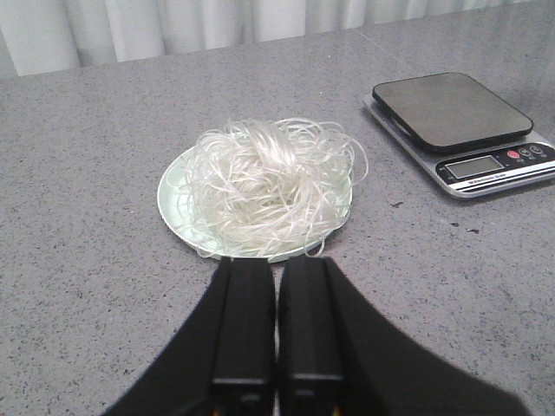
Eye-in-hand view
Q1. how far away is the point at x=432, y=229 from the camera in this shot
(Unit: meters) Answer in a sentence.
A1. In this image, the depth of the point at x=432, y=229 is roughly 0.389 metres.

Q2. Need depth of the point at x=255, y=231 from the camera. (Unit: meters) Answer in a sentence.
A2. The distance between the lens and the point at x=255, y=231 is 0.341 metres.

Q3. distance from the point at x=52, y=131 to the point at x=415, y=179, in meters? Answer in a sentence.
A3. The straight-line distance between the point at x=52, y=131 and the point at x=415, y=179 is 0.425 metres.

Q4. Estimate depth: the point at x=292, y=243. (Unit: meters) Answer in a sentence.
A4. The camera's distance to the point at x=292, y=243 comes out to 0.342 metres.

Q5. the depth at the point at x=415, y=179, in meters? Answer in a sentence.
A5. Along the camera's viewing axis, the point at x=415, y=179 is 0.442 metres out.

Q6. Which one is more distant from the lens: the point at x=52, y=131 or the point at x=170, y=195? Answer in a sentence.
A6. Checking the point at x=52, y=131 against the point at x=170, y=195, the farther from the camera turns out to be the point at x=52, y=131.

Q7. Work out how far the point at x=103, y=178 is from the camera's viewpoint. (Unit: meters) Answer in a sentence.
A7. In this image, the depth of the point at x=103, y=178 is roughly 0.445 metres.

